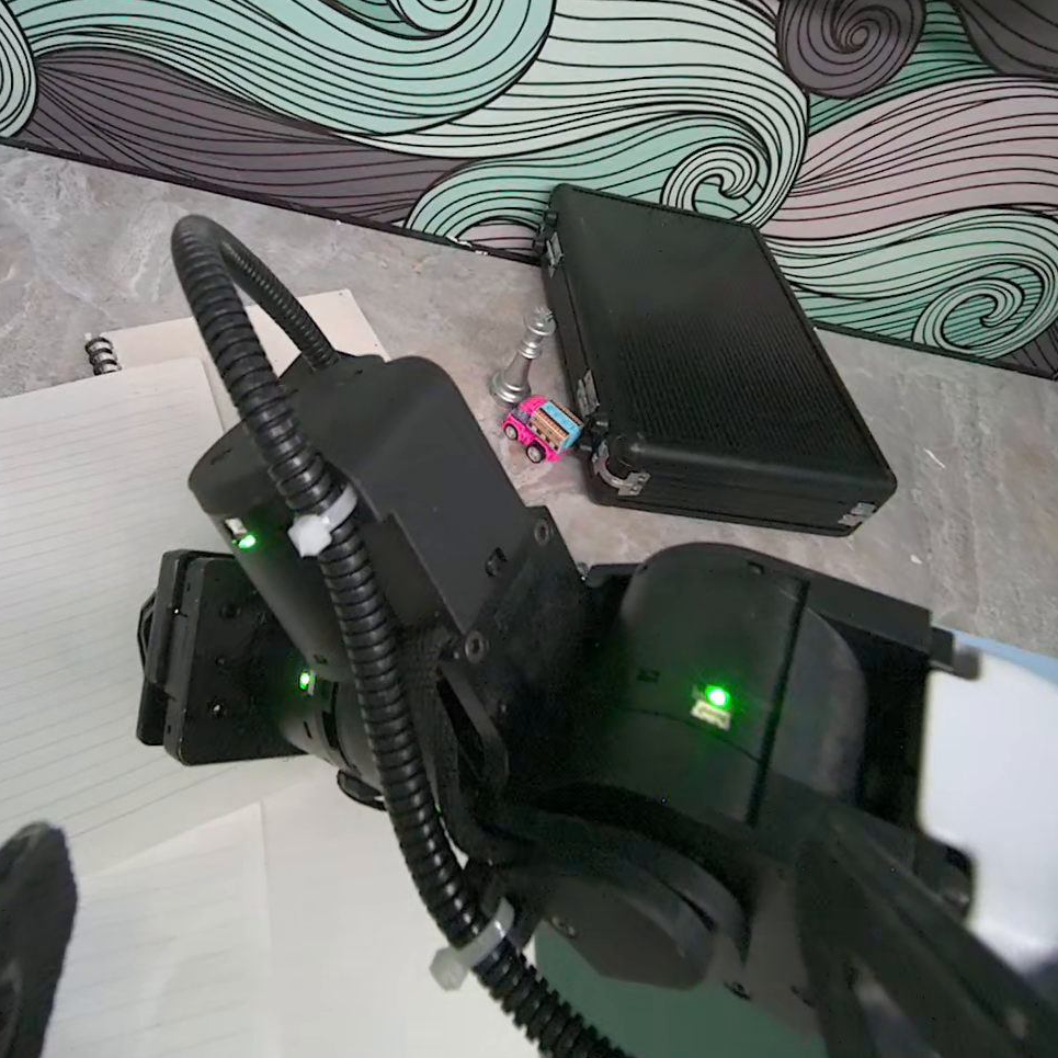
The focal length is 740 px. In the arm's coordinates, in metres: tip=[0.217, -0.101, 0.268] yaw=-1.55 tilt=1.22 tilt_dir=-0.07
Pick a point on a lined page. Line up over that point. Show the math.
Lined page: pixel (30, 504)
Where the gripper would land: (271, 1042)
Error right in the image ≈ -0.162 m
Error up in the image ≈ 0.216 m
Image right, in the arm's axes = (cos(yaw), sin(yaw)) = (cos(-1.55), sin(-1.55)) = (0.021, -1.000)
Image up, in the arm's axes = (-sin(yaw), cos(yaw)) = (1.000, 0.021)
Move = error right × image right + error up × image up = -0.162 × (0.021, -1.000) + 0.216 × (1.000, 0.021) = (0.213, 0.167) m
Goal = tip + move = (0.217, -0.101) + (0.213, 0.167) = (0.430, 0.066) m
Distance to move = √(0.213² + 0.167²) = 0.271 m
Lined up already (within 0.02 m)? 0.271 ≥ 0.02, so no
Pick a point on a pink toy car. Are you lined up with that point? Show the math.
Pink toy car: pixel (542, 422)
Where the gripper would land: (271, 1042)
Error right in the image ≈ 0.137 m
Error up in the image ≈ 0.311 m
Image right, in the arm's axes = (cos(yaw), sin(yaw)) = (cos(-1.55), sin(-1.55)) = (0.021, -1.000)
Image up, in the arm's axes = (-sin(yaw), cos(yaw)) = (1.000, 0.021)
Move = error right × image right + error up × image up = 0.137 × (0.021, -1.000) + 0.311 × (1.000, 0.021) = (0.314, -0.130) m
Goal = tip + move = (0.217, -0.101) + (0.314, -0.130) = (0.531, -0.231) m
Distance to move = √(0.314² + (-0.130)²) = 0.340 m
Lined up (within 0.02 m)? 0.340 ≥ 0.02, so no
